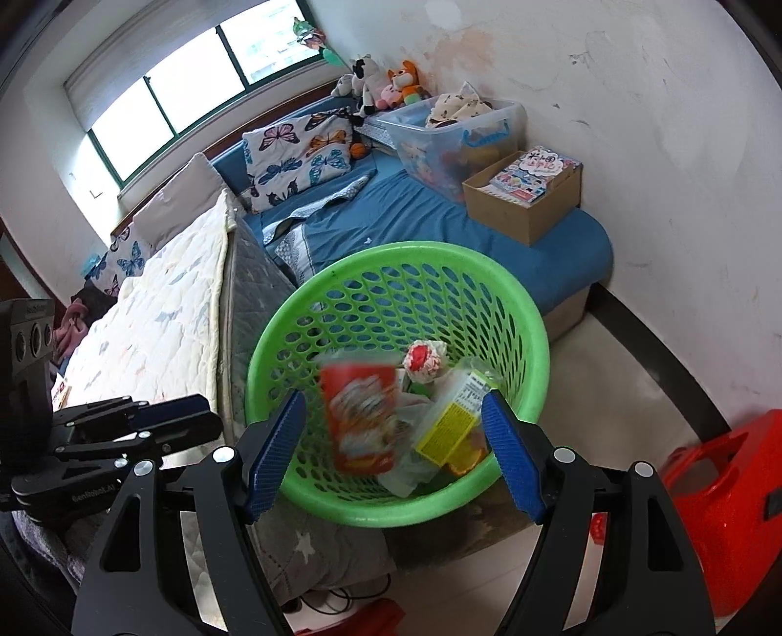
Which object has the greater depth, the green perforated basket or the red snack can? Reply in plain English.
=> Seen from the camera, of the green perforated basket and the red snack can the further one is the green perforated basket.
The red snack can at pixel (359, 389) is how far from the green perforated basket at pixel (386, 297), in mm? Reply in plain English.
=> Measured in 3D, the distance from the green perforated basket at pixel (386, 297) to the red snack can at pixel (359, 389) is 135 mm.
Before I pick it up, is the red snack can wider than 90 mm? Yes or no?
=> No
